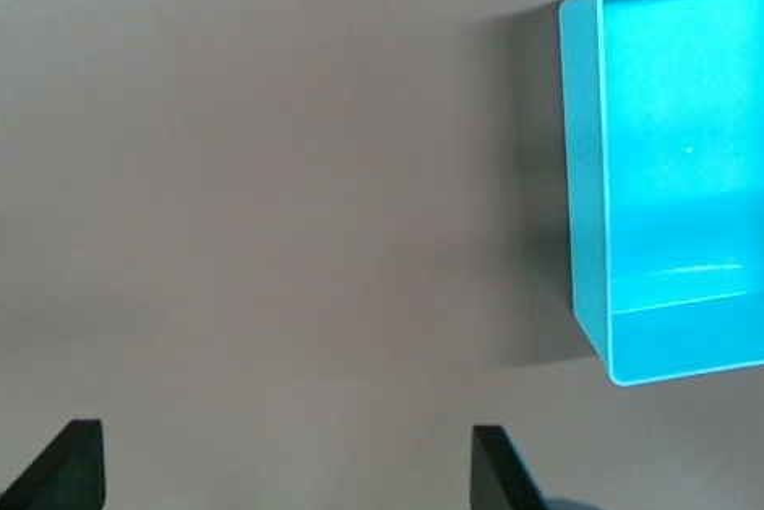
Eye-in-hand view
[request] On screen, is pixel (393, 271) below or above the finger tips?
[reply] Pixel (393, 271) appears above the finger tips in the picture.
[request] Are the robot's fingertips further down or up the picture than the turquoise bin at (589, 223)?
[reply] In the picture, the robot's fingertips appear further down.
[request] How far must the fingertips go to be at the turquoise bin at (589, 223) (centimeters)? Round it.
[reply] I'd put it at 44cm.
